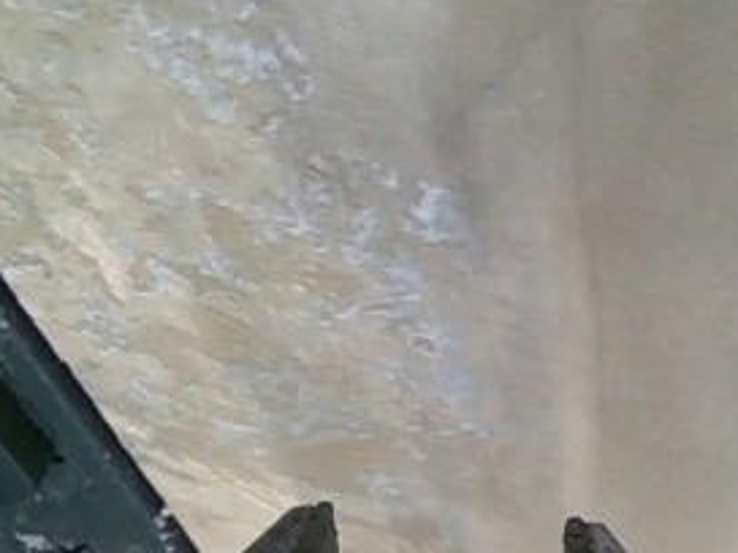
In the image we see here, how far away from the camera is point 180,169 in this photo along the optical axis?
0.173m

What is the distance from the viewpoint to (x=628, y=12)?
0.440ft

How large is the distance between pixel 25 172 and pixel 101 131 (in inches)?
0.71

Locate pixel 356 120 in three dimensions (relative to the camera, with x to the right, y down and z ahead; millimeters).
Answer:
(-1, -20, 157)

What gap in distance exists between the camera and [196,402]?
21.7 cm

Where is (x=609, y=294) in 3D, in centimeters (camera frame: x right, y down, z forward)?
(3.5, 0.3, 16.9)

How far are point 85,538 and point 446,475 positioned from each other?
92mm

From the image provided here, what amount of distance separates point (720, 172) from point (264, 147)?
2.44 inches

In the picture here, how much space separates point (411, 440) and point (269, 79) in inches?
3.11

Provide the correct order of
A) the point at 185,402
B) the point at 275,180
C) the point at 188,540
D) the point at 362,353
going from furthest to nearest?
the point at 188,540
the point at 185,402
the point at 362,353
the point at 275,180

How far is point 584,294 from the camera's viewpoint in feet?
0.557

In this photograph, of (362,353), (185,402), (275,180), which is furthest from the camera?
(185,402)

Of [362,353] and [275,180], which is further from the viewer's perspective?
[362,353]

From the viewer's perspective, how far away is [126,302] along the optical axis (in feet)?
0.656

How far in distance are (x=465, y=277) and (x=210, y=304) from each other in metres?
0.045

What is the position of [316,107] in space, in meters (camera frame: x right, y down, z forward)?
(-0.006, -0.022, 0.158)

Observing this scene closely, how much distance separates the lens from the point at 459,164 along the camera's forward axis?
0.518ft

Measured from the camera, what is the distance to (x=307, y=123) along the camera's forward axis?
16.0 centimetres

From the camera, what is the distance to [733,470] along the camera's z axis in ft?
0.630

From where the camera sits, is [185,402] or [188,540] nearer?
[185,402]

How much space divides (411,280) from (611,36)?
0.055 meters

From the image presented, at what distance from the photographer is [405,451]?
0.212m
